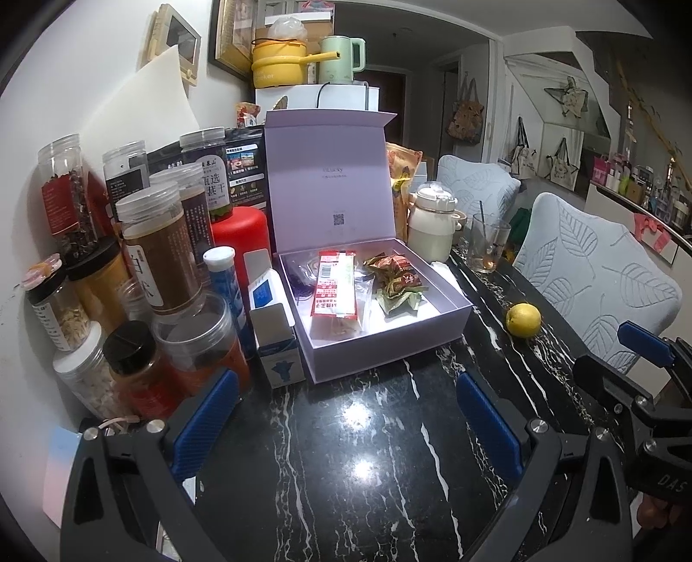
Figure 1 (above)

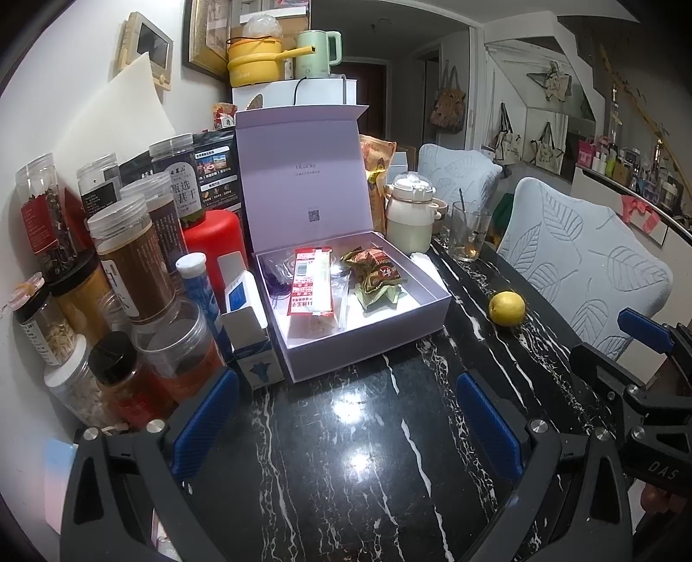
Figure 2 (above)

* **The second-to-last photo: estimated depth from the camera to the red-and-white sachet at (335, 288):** 363 mm
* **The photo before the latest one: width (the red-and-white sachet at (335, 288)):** 52 mm
